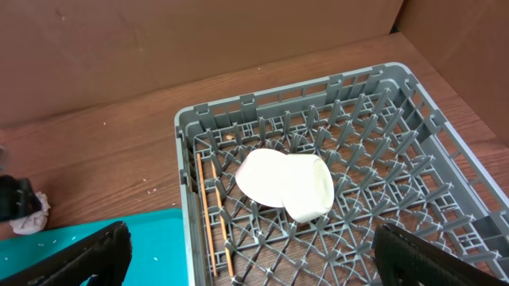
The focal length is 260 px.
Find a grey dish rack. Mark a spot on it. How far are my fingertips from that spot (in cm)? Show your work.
Where the fingertips would meet: at (251, 236), depth: about 9.5 cm
Grey dish rack: at (359, 116), depth: about 58.5 cm
Forward = object depth - fingertip depth = 58.5 - 9.5 = 49.0 cm
Right of the fingertips: about 24.5 cm
Down from the fingertips: about -9.3 cm
Distance = sqrt(forward^2 + right^2 + down^2) = sqrt(49.0^2 + 24.5^2 + (-9.3)^2) = 55.6 cm
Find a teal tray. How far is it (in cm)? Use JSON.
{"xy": [156, 227], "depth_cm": 49.8}
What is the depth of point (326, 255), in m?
0.440
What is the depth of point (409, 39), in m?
0.698
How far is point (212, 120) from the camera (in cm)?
55.0
